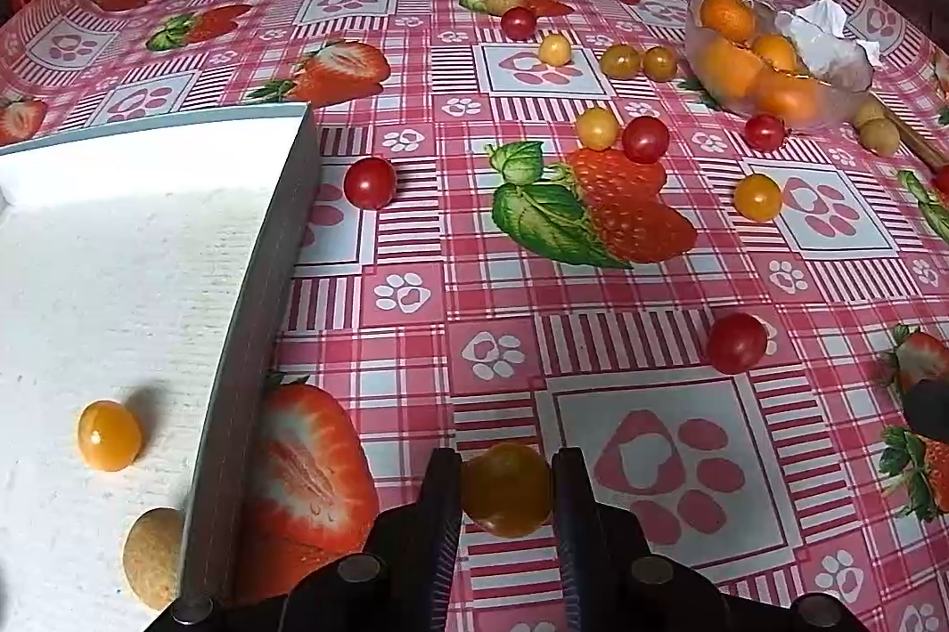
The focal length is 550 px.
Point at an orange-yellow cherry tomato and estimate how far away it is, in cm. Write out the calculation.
Location: (507, 488)
Opposite edges: (507, 441), (507, 538)
Apparent size = 538 - 441 = 97 px
Real size: about 2.1 cm
Distance from the camera = focal length * real size / apparent size = 550 * 2.1 / 97 = 11.9 cm
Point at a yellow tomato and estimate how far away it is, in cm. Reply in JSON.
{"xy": [108, 434], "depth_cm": 12.5}
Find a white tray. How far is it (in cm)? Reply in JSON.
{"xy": [57, 268], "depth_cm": 17.9}
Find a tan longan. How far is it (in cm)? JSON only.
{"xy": [155, 557], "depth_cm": 10.4}
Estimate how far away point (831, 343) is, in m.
0.19
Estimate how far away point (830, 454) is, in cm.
16.1
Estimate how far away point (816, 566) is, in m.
0.14
